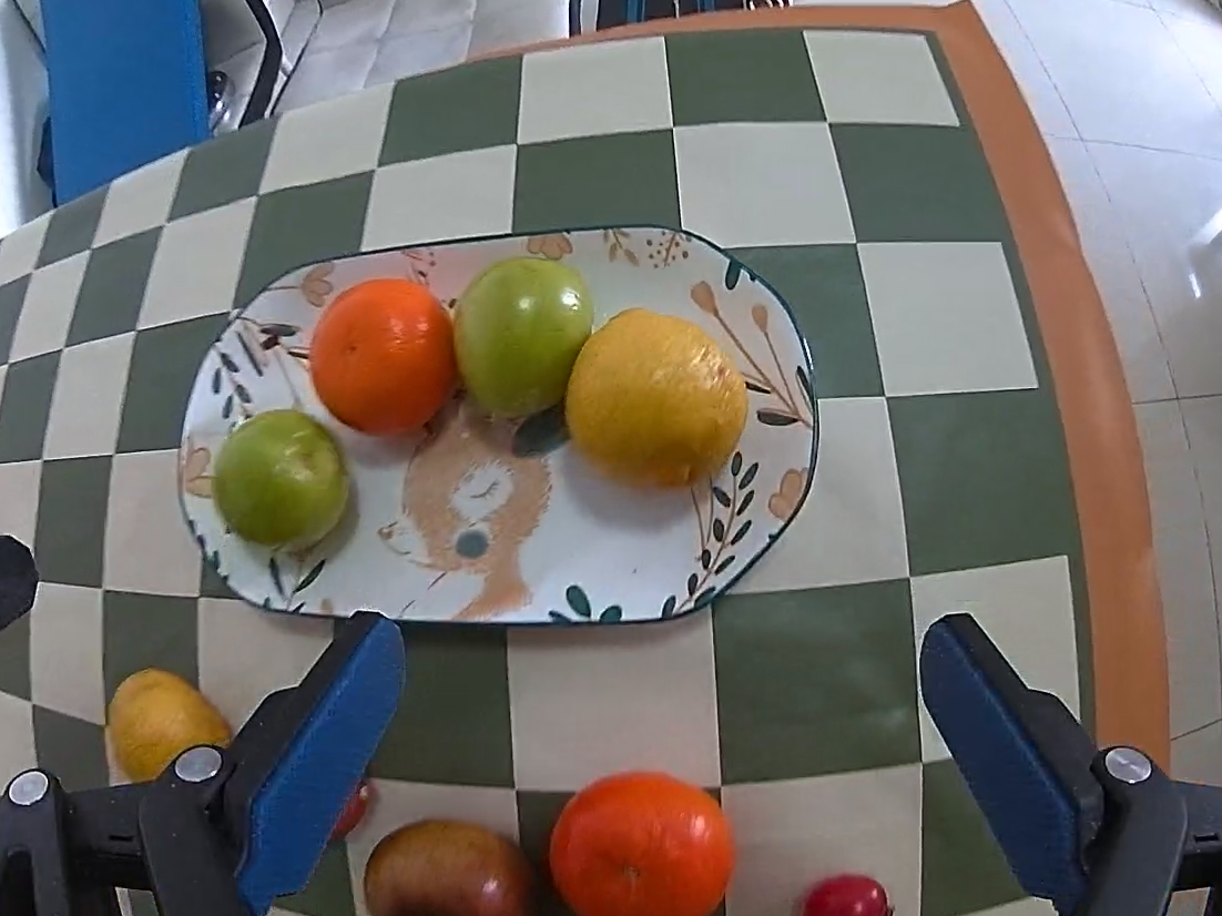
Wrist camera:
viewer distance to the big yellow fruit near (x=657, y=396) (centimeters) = 21.1
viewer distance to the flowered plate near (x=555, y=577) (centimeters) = 24.0
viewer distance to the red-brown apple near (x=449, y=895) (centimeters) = 17.3
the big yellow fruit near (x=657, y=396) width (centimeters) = 5.9
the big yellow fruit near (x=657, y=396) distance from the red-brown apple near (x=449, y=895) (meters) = 0.176
